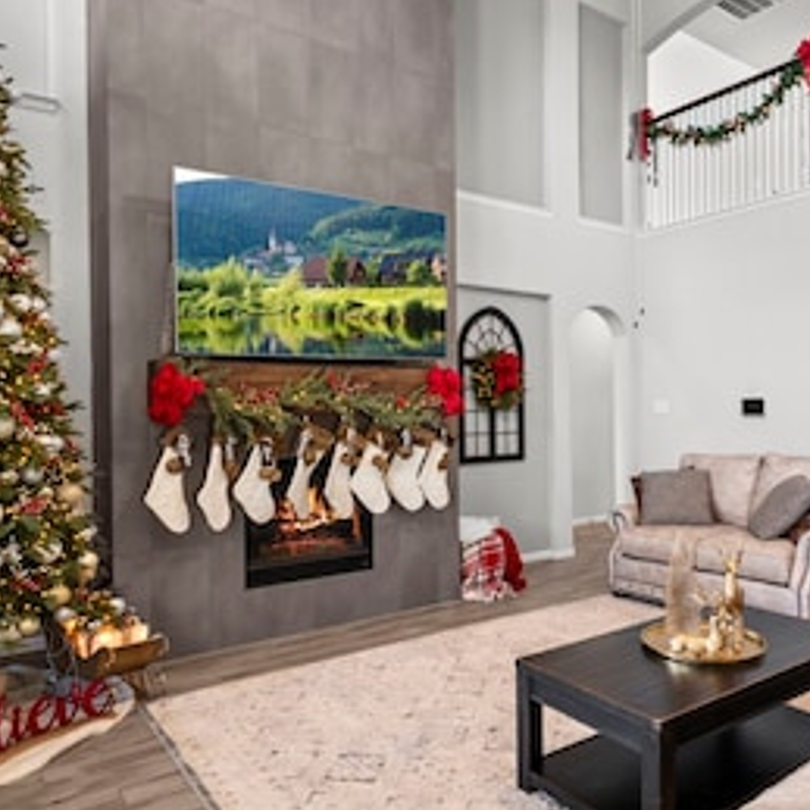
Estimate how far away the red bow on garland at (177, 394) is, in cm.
373.8
